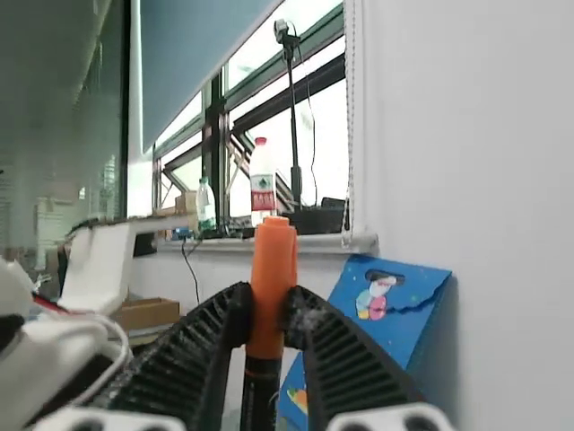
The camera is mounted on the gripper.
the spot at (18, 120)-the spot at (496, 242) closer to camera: spot at (496, 242)
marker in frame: Y
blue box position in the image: (386, 297)
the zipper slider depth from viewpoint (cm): no zipper slider in view
